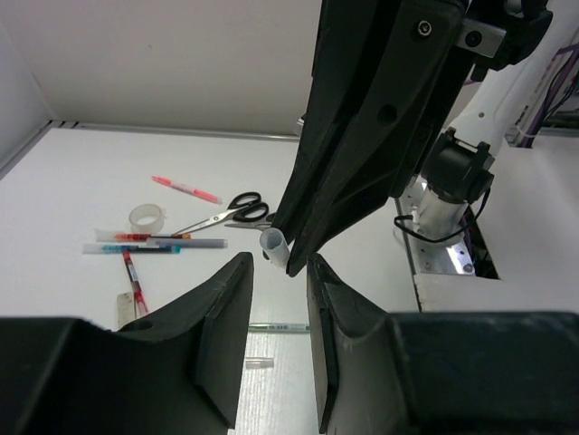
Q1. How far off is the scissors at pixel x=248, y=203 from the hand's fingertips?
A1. 44.9 centimetres

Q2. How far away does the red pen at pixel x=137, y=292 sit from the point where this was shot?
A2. 46.5 centimetres

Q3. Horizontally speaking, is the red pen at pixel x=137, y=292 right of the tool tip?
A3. no

